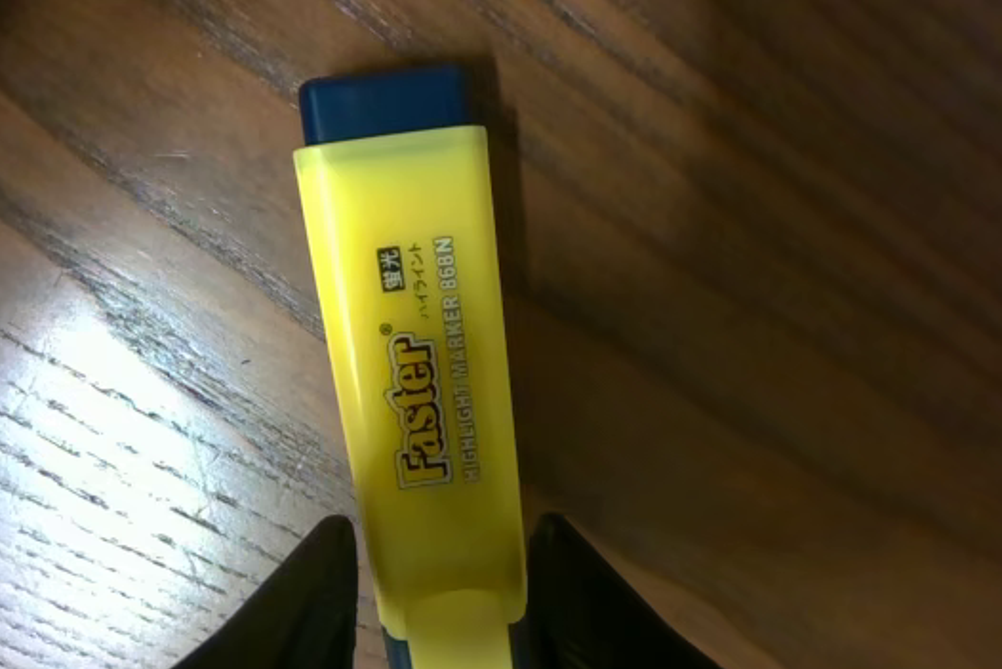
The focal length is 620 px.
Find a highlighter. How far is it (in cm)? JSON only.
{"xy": [393, 157], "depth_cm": 7.5}
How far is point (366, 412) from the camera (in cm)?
8.1
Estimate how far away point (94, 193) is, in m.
0.090
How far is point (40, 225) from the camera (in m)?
0.090
